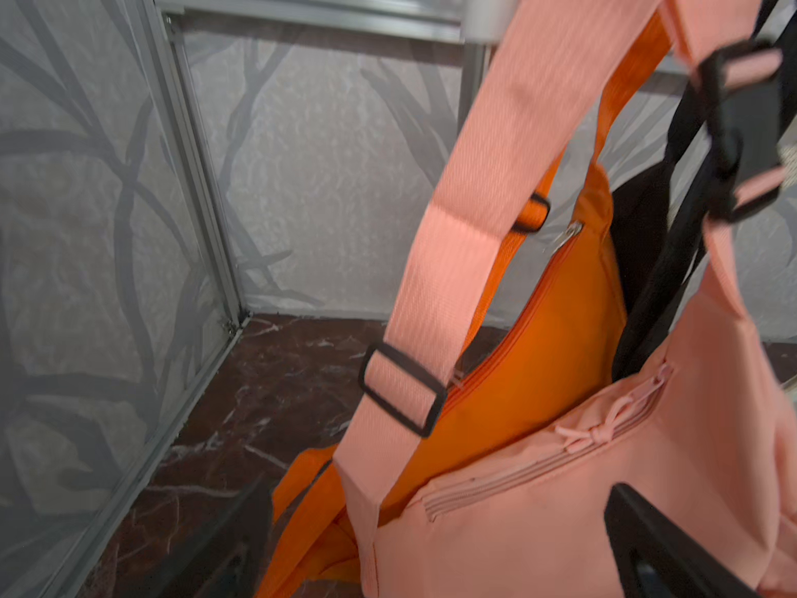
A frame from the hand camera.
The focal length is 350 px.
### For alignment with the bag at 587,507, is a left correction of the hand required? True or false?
False

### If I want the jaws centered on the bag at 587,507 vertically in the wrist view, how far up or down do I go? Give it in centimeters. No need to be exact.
12 cm down

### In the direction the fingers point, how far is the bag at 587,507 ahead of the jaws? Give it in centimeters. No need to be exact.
8 cm

